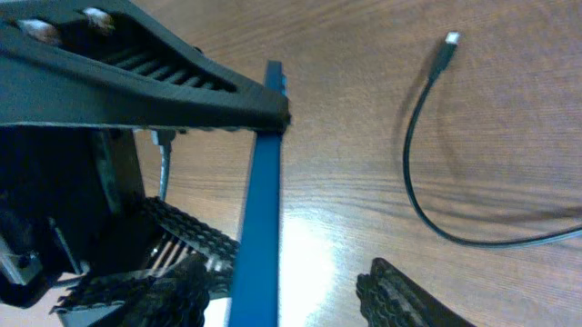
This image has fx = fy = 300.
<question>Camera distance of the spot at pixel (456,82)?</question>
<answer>The spot at pixel (456,82) lies at roughly 0.201 metres from the camera.</answer>
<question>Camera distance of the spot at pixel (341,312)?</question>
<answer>The spot at pixel (341,312) lies at roughly 0.296 metres from the camera.</answer>
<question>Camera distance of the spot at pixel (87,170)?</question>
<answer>The spot at pixel (87,170) lies at roughly 0.120 metres from the camera.</answer>
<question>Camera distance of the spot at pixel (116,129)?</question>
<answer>The spot at pixel (116,129) lies at roughly 0.128 metres from the camera.</answer>
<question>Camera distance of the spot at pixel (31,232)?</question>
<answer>The spot at pixel (31,232) lies at roughly 0.097 metres from the camera.</answer>
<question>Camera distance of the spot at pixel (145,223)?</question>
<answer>The spot at pixel (145,223) lies at roughly 0.146 metres from the camera.</answer>
